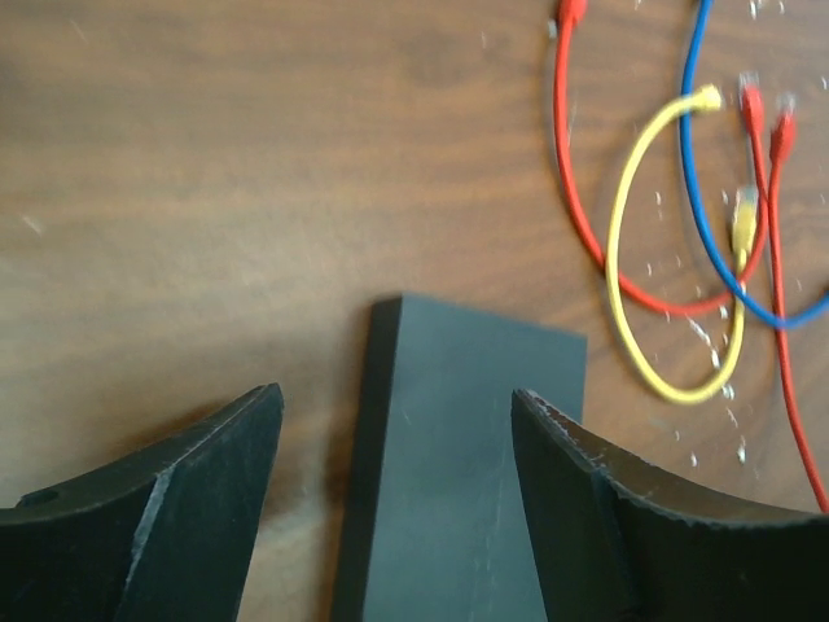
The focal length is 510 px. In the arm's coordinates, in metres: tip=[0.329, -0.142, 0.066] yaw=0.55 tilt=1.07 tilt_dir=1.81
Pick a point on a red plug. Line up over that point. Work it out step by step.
Red plug: at (784, 135)
Spot straight below the gripper: (334, 396)
Gap right in the image ~ 0.364 m
Gap up in the image ~ 0.203 m
Image right, in the arm's axes = (cos(yaw), sin(yaw)) = (cos(0.55), sin(0.55)) = (0.853, 0.523)
Image up, in the arm's axes = (-sin(yaw), cos(yaw)) = (-0.523, 0.853)
Move = gap right * image right + gap up * image up = 0.364 * (0.853, 0.523) + 0.203 * (-0.523, 0.853) = (0.204, 0.364) m
Goal = tip + move = (0.329, -0.142) + (0.204, 0.364) = (0.533, 0.222) m
Distance to move = sqrt(0.204**2 + 0.364**2) = 0.417 m
Lined up before the move (within 0.02 m)? 0.417 >= 0.02, so no
